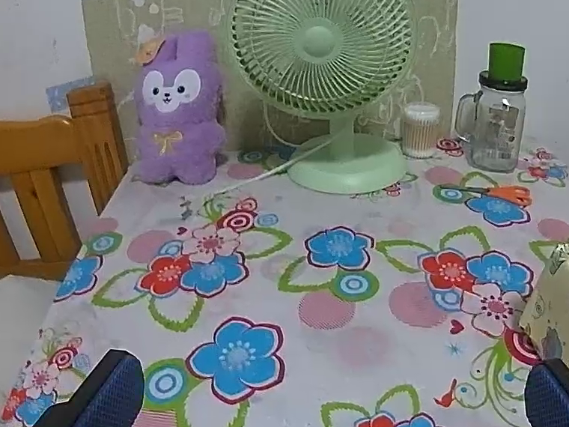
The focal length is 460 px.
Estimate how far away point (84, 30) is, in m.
0.604
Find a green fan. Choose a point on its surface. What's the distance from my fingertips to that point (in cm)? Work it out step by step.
Where the fingertips would meet: pixel (330, 343), depth ~ 13.1 cm
Green fan: pixel (320, 12), depth ~ 44.9 cm
Forward = object depth - fingertip depth = 44.9 - 13.1 = 31.8 cm
Right of the fingertips ~ -1.2 cm
Down from the fingertips ~ -25.6 cm
Distance = sqrt(forward**2 + right**2 + down**2) = sqrt(31.8**2 + (-1.2)**2 + (-25.6)**2) = 40.8 cm
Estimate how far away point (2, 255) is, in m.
0.753
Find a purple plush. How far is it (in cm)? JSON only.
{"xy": [178, 90], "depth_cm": 60.2}
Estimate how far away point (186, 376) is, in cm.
35.5
